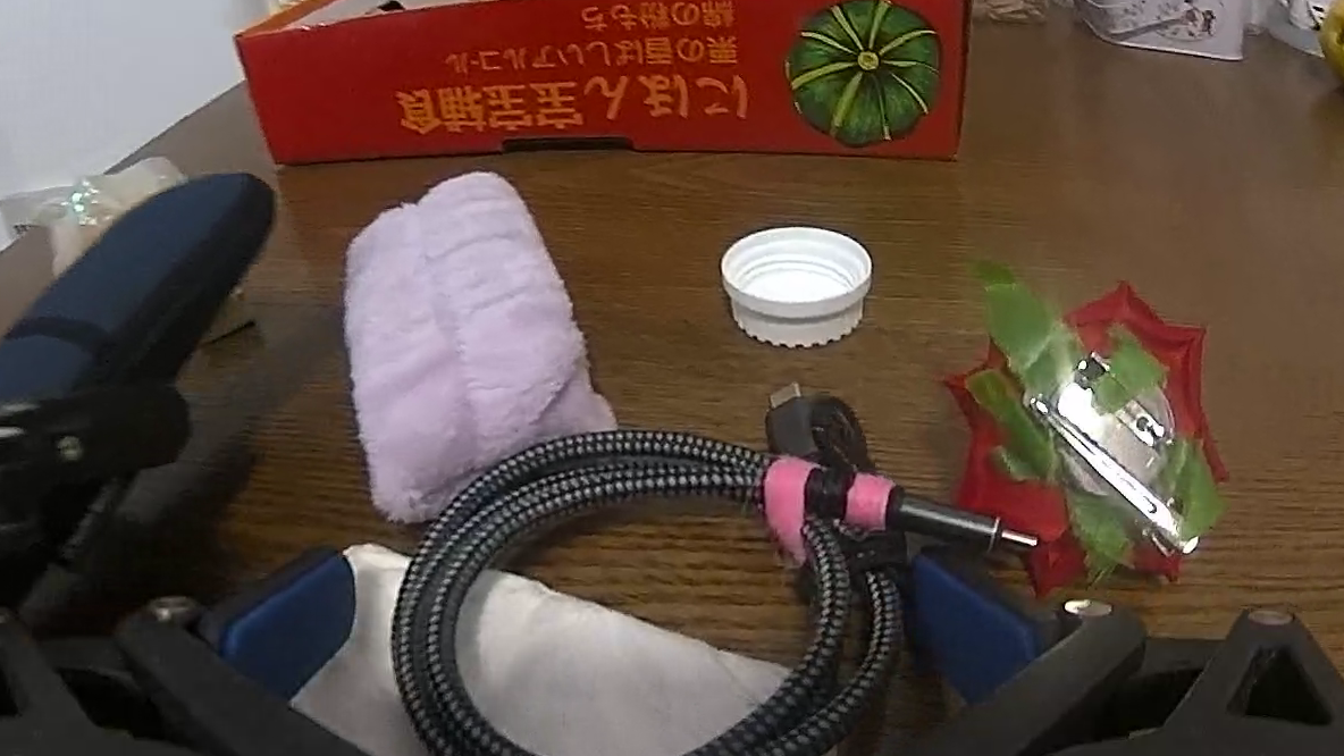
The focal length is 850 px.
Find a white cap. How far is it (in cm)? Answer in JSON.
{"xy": [795, 287], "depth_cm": 21.8}
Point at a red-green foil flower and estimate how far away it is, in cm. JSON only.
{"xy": [1095, 423], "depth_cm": 13.9}
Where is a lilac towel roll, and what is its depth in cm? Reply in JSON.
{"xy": [460, 333], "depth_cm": 18.2}
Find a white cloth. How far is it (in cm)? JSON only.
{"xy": [562, 673], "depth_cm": 14.0}
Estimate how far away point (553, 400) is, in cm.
17.5
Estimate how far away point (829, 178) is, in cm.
30.2
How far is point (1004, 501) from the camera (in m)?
0.15
